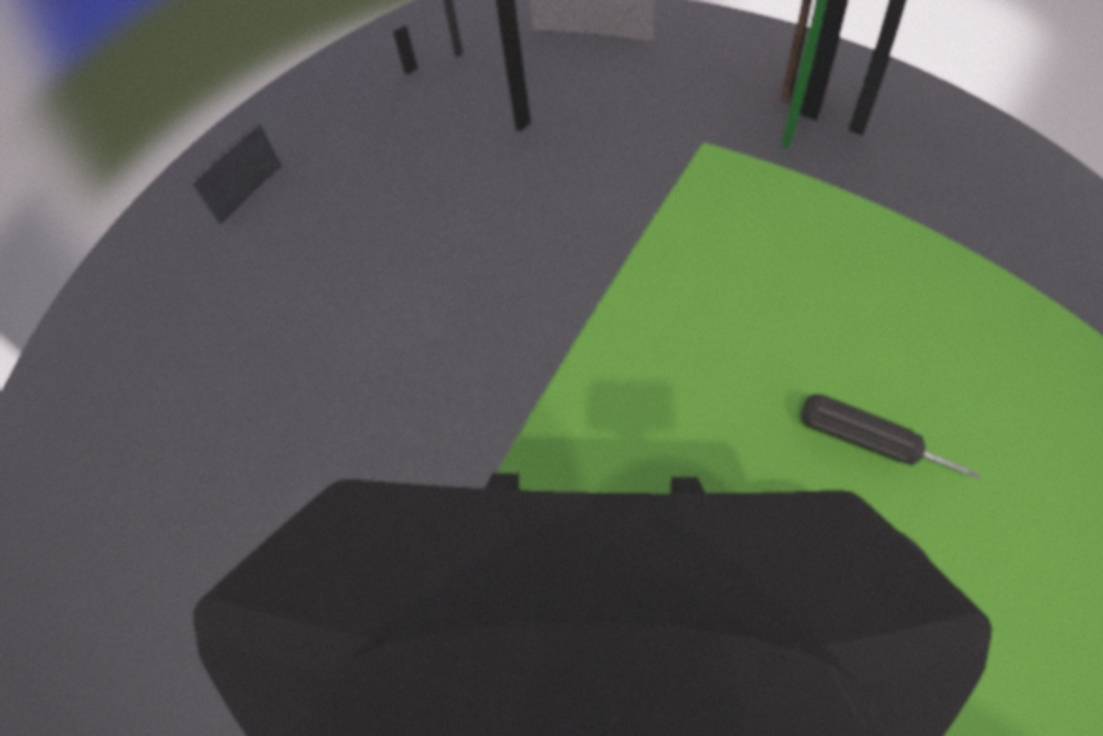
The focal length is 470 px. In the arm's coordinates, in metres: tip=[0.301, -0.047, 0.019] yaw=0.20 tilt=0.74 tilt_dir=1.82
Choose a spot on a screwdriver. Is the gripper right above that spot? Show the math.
Screwdriver: at (868, 431)
Going straight down, the gripper lands at: (601, 541)
Offset right in the picture ≈ 0.142 m
Offset up in the picture ≈ 0.049 m
Picture right, in the arm's axes = (cos(yaw), sin(yaw)) = (cos(0.20), sin(0.20)) = (0.980, 0.199)
Picture up, in the arm's axes = (-sin(yaw), cos(yaw)) = (-0.199, 0.980)
Move = offset right * picture right + offset up * picture up = 0.142 * (0.980, 0.199) + 0.049 * (-0.199, 0.980) = (0.129, 0.076) m
Target = tip + move = (0.301, -0.047) + (0.129, 0.076) = (0.430, 0.029) m
Distance to move = sqrt(0.129^2 + 0.076^2) = 0.150 m
Lined up (within 0.02 m)? 0.150 >= 0.02, so no
